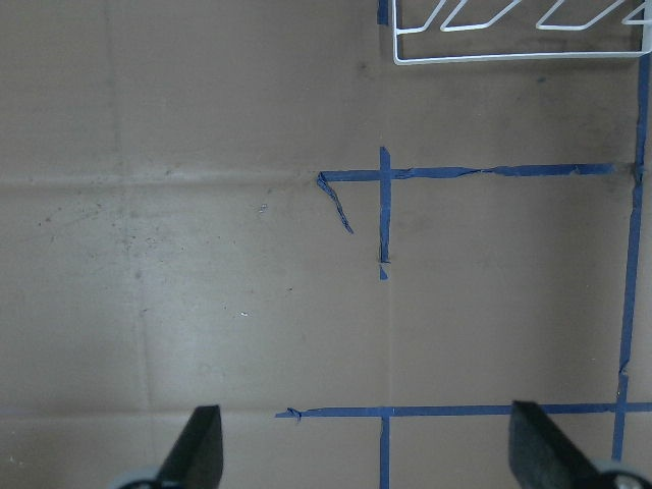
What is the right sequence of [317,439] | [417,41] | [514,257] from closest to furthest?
[417,41] → [514,257] → [317,439]

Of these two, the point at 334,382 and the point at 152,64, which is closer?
the point at 152,64

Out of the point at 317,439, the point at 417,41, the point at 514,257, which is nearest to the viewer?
the point at 417,41

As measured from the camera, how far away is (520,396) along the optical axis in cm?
47.5

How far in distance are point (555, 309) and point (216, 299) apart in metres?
0.334

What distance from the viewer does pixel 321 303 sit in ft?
1.528

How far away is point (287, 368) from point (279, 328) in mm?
42

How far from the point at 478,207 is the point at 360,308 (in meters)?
0.150

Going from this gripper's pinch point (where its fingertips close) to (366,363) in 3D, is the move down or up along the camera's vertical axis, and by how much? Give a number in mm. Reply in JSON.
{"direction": "down", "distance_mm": 62}

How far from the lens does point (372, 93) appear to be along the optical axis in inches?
17.14

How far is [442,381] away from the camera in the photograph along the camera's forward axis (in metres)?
0.475

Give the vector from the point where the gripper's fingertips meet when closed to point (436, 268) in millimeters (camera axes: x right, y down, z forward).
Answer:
(91, -34, 299)

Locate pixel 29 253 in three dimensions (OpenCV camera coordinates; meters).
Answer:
(-0.300, 0.011, 0.465)

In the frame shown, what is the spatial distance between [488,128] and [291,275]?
23.2cm

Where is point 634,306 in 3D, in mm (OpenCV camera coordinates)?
(296, 63, 460)

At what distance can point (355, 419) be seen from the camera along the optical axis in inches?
19.01

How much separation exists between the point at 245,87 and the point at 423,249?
227mm

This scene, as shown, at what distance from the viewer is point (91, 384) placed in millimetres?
484

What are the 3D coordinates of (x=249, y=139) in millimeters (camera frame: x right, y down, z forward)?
(-78, -97, 444)

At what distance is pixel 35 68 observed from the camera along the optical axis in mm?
439

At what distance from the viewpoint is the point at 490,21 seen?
1.375ft

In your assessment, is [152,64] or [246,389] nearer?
[152,64]

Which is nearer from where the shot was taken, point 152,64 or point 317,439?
point 152,64

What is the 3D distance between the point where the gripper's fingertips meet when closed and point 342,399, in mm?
336

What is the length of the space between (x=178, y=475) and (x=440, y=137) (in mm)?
389

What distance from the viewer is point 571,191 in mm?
444

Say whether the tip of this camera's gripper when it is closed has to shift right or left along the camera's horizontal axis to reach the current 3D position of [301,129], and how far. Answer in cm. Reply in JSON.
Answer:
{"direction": "left", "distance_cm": 3.9}
